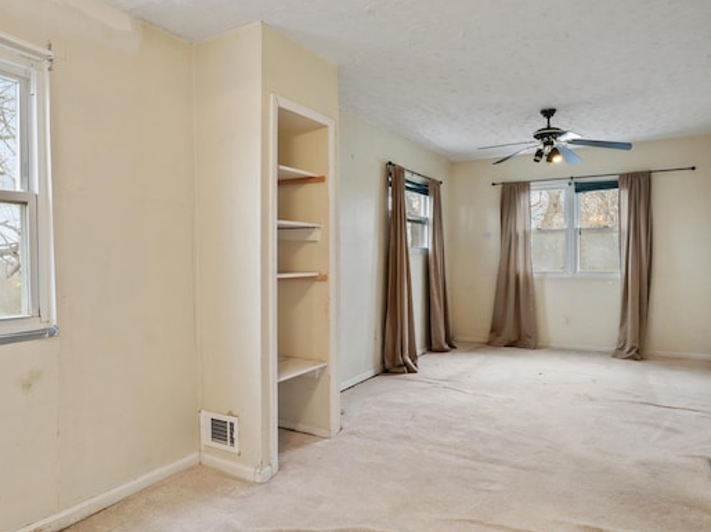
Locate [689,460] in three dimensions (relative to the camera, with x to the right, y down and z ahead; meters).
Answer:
(1.88, 1.10, 2.81)

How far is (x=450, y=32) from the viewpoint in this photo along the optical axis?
284 centimetres

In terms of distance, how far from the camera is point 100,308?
92.9 inches

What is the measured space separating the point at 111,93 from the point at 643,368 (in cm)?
531

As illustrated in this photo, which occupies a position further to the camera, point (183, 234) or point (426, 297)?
point (426, 297)

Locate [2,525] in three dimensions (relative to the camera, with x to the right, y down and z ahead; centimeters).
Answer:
(-141, 104, 195)

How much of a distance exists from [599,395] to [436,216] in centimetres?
273

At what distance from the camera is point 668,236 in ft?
18.7

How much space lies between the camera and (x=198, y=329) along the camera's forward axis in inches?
113

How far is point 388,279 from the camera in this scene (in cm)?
508

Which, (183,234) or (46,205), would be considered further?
(183,234)

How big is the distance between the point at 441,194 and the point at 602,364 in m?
2.78

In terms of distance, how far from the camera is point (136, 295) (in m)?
2.53

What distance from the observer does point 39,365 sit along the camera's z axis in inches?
83.1

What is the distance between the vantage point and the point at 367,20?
2.67 meters

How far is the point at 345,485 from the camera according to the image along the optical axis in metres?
2.52

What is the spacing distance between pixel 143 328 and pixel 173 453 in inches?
28.8

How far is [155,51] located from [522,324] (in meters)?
5.21

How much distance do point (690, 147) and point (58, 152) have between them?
611 cm

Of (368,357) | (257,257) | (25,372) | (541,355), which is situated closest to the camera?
(25,372)

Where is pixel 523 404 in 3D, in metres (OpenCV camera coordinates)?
(1.32, 1.09, 3.91)

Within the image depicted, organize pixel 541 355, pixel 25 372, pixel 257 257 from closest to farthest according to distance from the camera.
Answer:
pixel 25 372 < pixel 257 257 < pixel 541 355

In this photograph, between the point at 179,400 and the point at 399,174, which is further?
the point at 399,174
